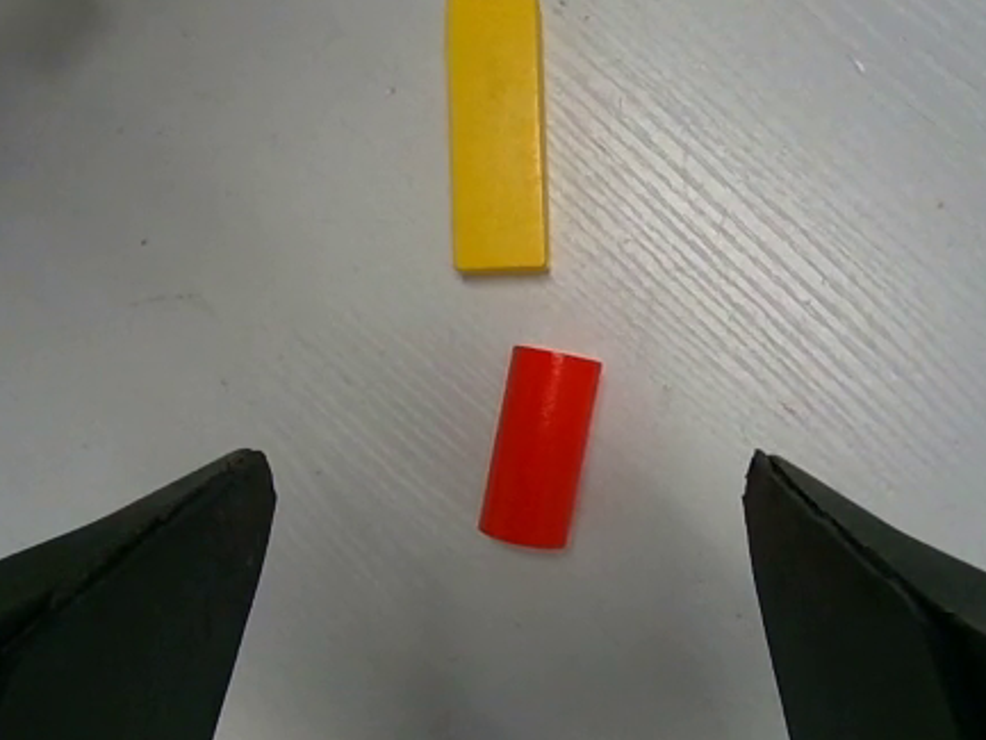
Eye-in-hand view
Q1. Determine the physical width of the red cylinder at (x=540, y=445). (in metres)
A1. Approximately 0.024 metres.

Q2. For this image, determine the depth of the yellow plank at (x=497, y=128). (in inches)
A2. About 9.4 inches from the camera.

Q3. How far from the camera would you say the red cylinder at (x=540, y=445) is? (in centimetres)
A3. Around 22.9 centimetres.

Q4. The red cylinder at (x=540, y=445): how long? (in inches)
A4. I'd guess 2.0 inches.

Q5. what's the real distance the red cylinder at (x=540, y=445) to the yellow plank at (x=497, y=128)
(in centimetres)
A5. Estimated: 8.5 centimetres.

